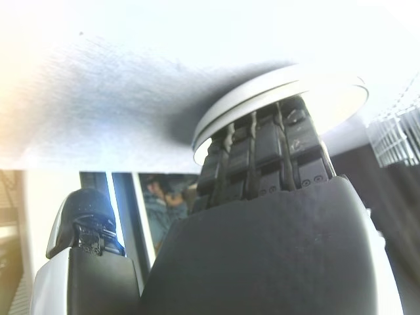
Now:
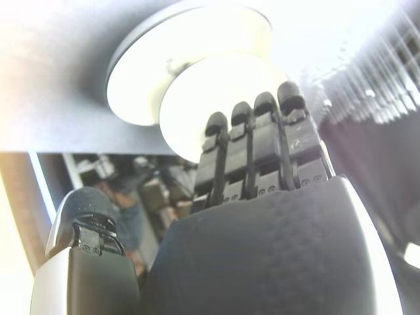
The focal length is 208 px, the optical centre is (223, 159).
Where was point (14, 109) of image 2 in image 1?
[114, 142]
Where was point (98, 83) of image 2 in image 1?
[185, 126]
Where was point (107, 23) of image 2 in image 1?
[208, 84]
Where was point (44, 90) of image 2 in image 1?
[141, 130]
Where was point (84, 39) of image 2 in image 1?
[185, 96]
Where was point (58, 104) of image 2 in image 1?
[148, 140]
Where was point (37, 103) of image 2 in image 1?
[133, 139]
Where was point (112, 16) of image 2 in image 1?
[215, 79]
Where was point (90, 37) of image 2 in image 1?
[191, 94]
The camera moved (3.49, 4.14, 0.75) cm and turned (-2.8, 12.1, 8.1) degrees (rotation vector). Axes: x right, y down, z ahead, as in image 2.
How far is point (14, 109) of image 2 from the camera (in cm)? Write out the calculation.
Same point in image 1: (114, 142)
Lens distortion: too large to triangulate
Depth ≈ 19.7 cm
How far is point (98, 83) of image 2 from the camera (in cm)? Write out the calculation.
Same point in image 1: (185, 126)
Lens distortion: small
Corrected for the turn = (185, 126) rotated by (2.8, -12.1, -8.1) degrees = (131, 122)
Shift in y = 122 - 83 = 39 px
Pixels from centre = 122 - 159 = -37 px
Depth = (focal length * move down - pixels from centre * move ahead) / shift = (208 * 4.14 - (-37) * 0.75) / 39 = (861.12 - (-27.75)) / 39 = 888.87 / 39 = 22.8 cm
